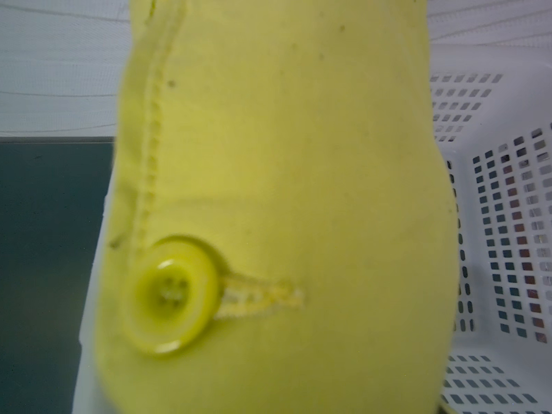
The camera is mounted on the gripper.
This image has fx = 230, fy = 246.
Judge whether the spot at pixel (531,299) lies more than 40 centimetres away from the camera.
=> No
Let me know the depth of the spot at pixel (475,21). Measure in cm. No need to be exact. Number only.
=> 15
Camera-wise, the spot at pixel (515,72) or the spot at pixel (87,120), which is closer?
=> spot at pixel (515,72)
Could you estimate how far the spot at pixel (40,193) is from the camera? Measure in cm. No need to be exact. Number only.
=> 31
